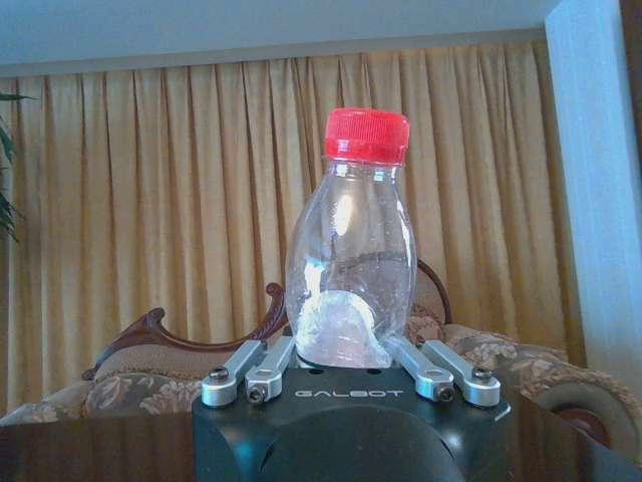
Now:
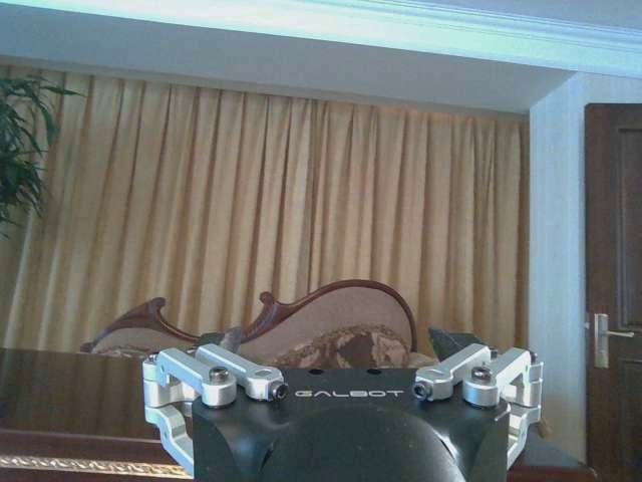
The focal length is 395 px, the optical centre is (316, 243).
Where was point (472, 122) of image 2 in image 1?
[477, 50]
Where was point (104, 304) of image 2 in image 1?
[107, 322]
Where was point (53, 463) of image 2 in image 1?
out of view
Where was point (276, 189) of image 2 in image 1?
[267, 166]
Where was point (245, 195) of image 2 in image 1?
[235, 179]
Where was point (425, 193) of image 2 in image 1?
[435, 142]
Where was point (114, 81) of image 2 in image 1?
[71, 77]
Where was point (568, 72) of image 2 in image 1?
out of view
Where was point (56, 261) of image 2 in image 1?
[48, 284]
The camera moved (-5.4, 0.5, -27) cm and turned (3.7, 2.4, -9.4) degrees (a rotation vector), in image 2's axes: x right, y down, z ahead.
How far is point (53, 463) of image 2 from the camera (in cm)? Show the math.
Match in image 1: out of view, so can't triangulate
Depth by eye ~ 45.2 cm
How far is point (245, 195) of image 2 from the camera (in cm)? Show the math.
Match in image 1: (235, 179)
Lens distortion: small
Corrected for the turn = (235, 179) rotated by (-3.7, -2.4, 9.4) degrees = (228, 191)
Shift in x = 228 - 245 = -17 px
Pixels from centre = 228 - 316 = -88 px
Depth = (focal length * move right - pixels from centre * move ahead) / shift = (395 * (-5.4) - (-88) * (-27)) / (-17) = (-2133 - 2376) / (-17) = -4509 / (-17) = 265.2 cm
